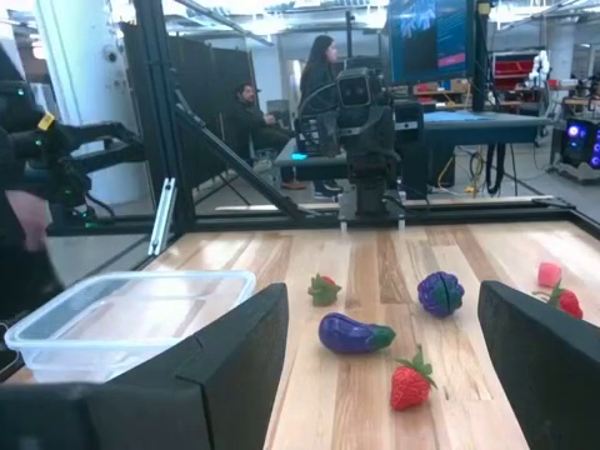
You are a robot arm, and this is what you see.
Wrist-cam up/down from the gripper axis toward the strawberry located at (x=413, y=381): down
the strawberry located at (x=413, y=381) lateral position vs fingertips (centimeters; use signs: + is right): +4.1
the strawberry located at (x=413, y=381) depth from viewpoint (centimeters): 32.1
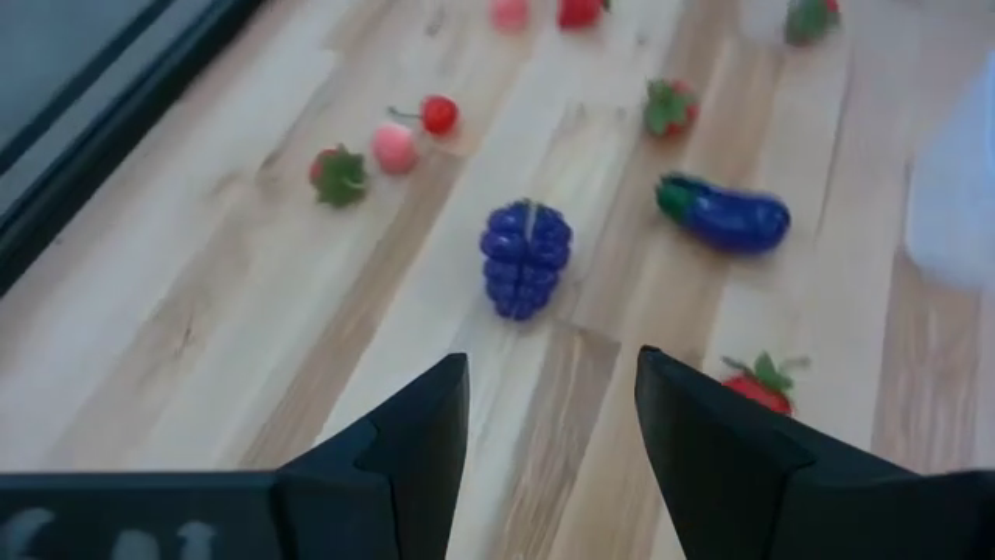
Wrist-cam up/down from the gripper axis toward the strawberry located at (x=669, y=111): up
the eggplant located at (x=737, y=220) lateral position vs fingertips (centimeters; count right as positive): +11.9
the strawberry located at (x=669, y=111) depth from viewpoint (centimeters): 31.6
